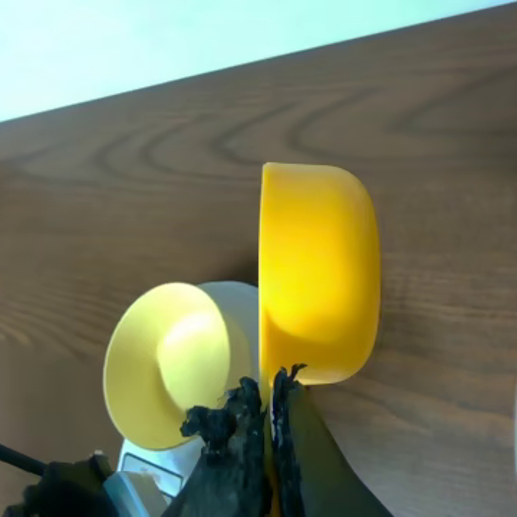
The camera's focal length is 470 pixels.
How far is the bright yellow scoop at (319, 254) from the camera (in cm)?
11.9
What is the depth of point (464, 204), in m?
0.349
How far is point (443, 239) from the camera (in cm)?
34.8
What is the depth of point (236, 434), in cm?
7.7
